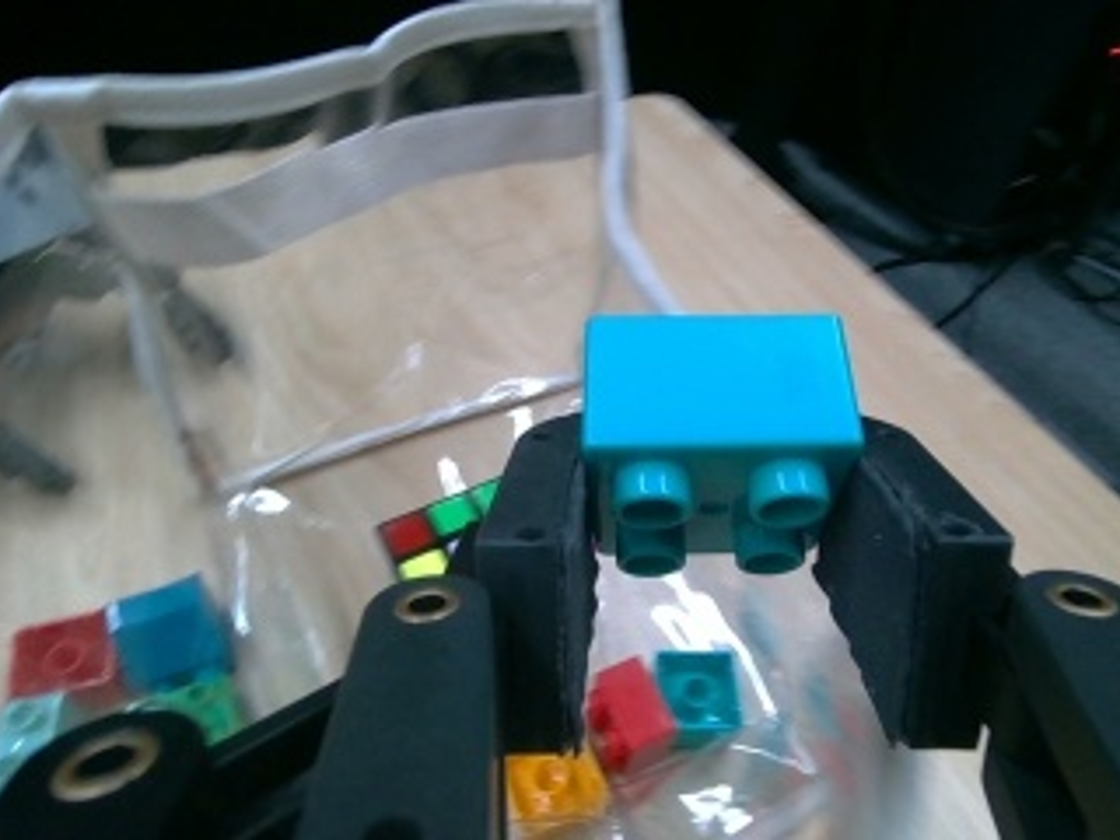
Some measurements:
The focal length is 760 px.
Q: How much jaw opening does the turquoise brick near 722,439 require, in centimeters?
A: 2.8 centimeters
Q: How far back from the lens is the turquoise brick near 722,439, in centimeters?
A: 7.5 centimeters
